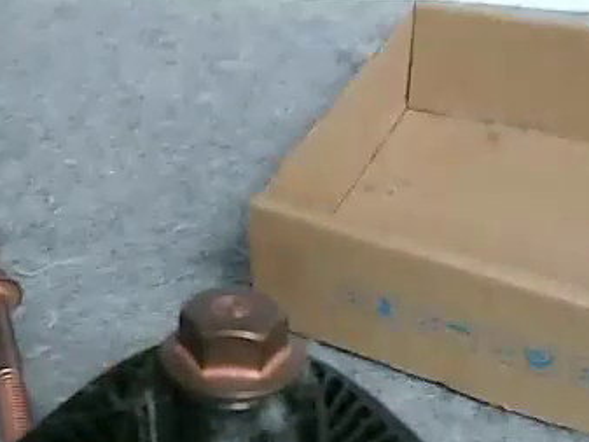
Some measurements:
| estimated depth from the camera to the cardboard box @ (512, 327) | 21.9 cm |
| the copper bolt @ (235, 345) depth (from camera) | 11.1 cm |
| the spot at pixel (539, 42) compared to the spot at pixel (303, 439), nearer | the spot at pixel (303, 439) |
